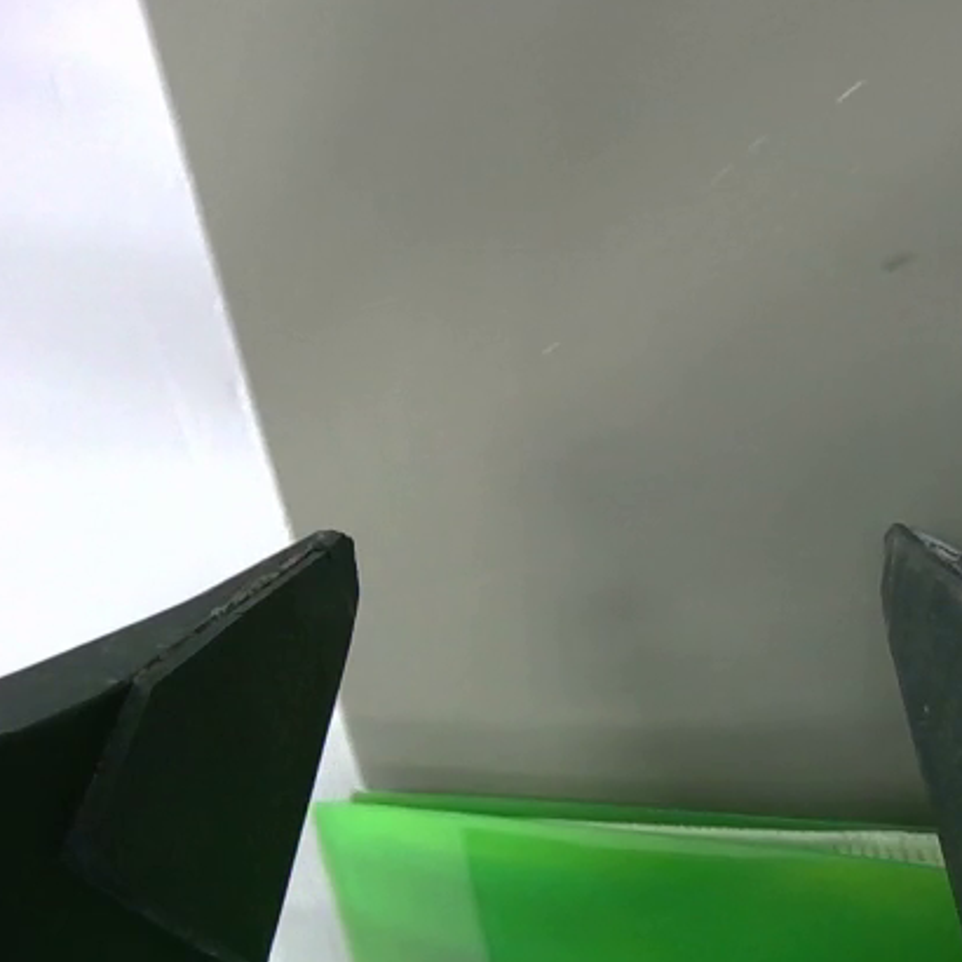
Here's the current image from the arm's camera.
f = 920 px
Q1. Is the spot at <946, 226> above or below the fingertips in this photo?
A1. above

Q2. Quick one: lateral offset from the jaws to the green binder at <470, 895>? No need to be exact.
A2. 4 cm to the left

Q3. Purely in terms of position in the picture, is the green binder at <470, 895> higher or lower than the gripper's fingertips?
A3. lower

